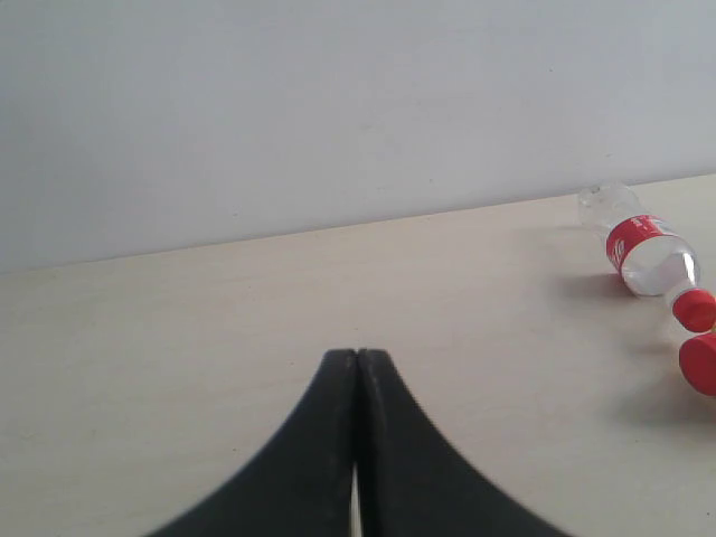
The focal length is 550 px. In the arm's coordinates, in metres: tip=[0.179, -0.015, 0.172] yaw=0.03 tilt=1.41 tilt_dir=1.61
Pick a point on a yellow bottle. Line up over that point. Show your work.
Yellow bottle: pixel (702, 360)
Spot straight below the gripper: below the image
Error right in the image ~ 0.217 m
Error up in the image ~ 0.200 m
Image right, in the arm's axes = (cos(yaw), sin(yaw)) = (cos(0.03), sin(0.03)) = (1.000, 0.030)
Image up, in the arm's axes = (-sin(yaw), cos(yaw)) = (-0.030, 1.000)
Move = error right * image right + error up * image up = 0.217 * (1.000, 0.030) + 0.200 * (-0.030, 1.000) = (0.211, 0.207) m
Goal = tip + move = (0.179, -0.015) + (0.211, 0.207) = (0.390, 0.192) m
Length of the move = sqrt(0.211**2 + 0.207**2) = 0.296 m
Already lined up (within 0.02 m)? 0.296 >= 0.02, so no
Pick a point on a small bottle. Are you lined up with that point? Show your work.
Small bottle: pixel (648, 253)
Spot straight below the gripper: below the image
Error right in the image ~ 0.239 m
Error up in the image ~ 0.327 m
Image right, in the arm's axes = (cos(yaw), sin(yaw)) = (cos(0.03), sin(0.03)) = (1.000, 0.030)
Image up, in the arm's axes = (-sin(yaw), cos(yaw)) = (-0.030, 1.000)
Move = error right * image right + error up * image up = 0.239 * (1.000, 0.030) + 0.327 * (-0.030, 1.000) = (0.229, 0.334) m
Goal = tip + move = (0.179, -0.015) + (0.229, 0.334) = (0.408, 0.319) m
Length of the move = sqrt(0.229**2 + 0.334**2) = 0.405 m
Lined up (within 0.02 m)? 0.405 >= 0.02, so no
